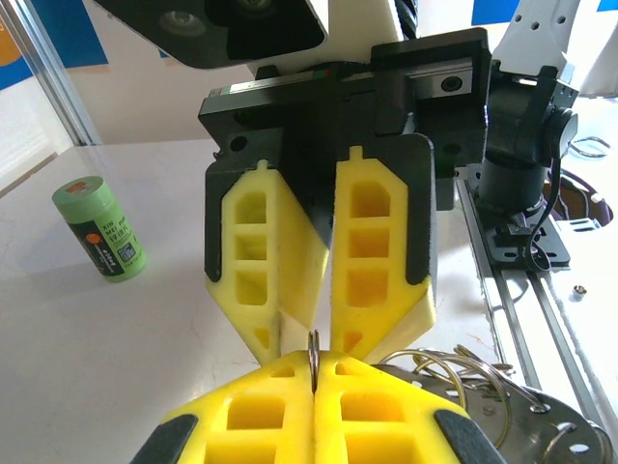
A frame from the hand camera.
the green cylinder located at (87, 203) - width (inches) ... 2
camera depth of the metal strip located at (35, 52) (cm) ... 70
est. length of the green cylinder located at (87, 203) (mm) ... 114
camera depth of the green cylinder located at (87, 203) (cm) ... 36
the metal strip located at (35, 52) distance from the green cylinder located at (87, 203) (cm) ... 55
